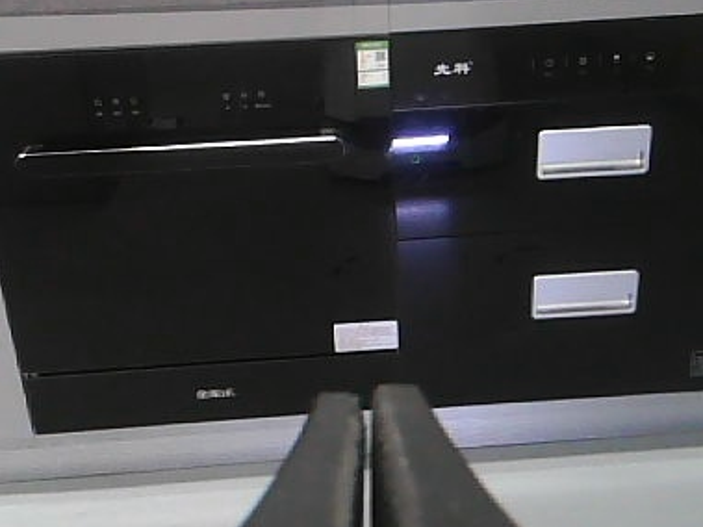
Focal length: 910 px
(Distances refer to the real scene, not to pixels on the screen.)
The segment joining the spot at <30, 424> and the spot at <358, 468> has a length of 1.50m.
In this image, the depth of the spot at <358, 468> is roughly 0.10m.
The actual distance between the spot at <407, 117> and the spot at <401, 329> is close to 0.35m.
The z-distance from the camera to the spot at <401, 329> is 1.45m.
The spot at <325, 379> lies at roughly 1.48m from the camera.
